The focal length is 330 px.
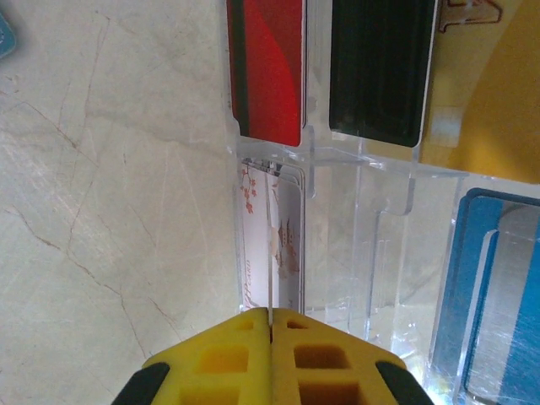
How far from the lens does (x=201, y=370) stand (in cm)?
6.7

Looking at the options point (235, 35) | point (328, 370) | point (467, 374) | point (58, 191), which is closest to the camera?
point (328, 370)

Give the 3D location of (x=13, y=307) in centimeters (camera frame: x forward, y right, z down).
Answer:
(17.8, -13.7, 5.6)

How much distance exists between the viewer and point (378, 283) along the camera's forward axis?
0.186 meters

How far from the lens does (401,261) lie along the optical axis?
0.181 meters

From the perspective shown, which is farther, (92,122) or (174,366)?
(92,122)

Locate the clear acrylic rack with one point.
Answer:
(371,253)

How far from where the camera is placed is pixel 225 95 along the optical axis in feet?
0.503

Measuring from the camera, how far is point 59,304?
0.591ft

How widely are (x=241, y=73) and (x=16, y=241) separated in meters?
0.141

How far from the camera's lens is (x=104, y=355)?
193 millimetres

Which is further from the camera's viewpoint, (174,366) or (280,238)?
(280,238)

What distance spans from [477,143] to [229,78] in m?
0.106

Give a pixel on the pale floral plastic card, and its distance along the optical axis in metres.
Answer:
[274,245], 0.136 metres

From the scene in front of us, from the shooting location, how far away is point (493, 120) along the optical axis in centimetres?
8.0

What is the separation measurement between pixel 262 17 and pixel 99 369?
0.208 m

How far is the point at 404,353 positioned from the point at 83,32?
0.237 metres

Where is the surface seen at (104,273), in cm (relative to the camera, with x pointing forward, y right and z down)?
(17.7, -8.7, 3.8)

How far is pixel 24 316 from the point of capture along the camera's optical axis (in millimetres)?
181
